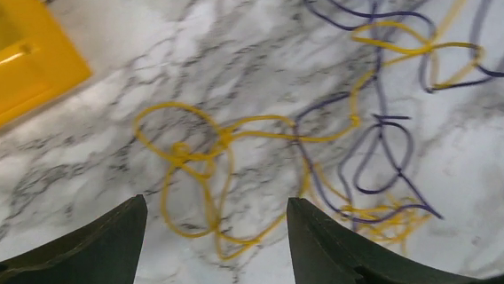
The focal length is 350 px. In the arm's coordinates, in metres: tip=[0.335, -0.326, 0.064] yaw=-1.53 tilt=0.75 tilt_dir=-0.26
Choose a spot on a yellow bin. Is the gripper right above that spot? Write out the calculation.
Yellow bin: at (29, 63)
Spot straight below the gripper: (201, 184)
Offset right in the image ≈ -0.068 m
Offset up in the image ≈ 0.059 m
Image right, in the arm's axes = (cos(yaw), sin(yaw)) = (cos(-1.53), sin(-1.53)) = (0.041, -0.999)
Image up, in the arm's axes = (-sin(yaw), cos(yaw)) = (0.999, 0.041)
Move = offset right × image right + offset up × image up = -0.068 × (0.041, -0.999) + 0.059 × (0.999, 0.041) = (0.056, 0.070) m
Goal = tip + move = (0.335, -0.326) + (0.056, 0.070) = (0.391, -0.256) m
Distance to move = √(0.056² + 0.070²) = 0.090 m
Lined up (within 0.02 m)? 0.090 ≥ 0.02, so no
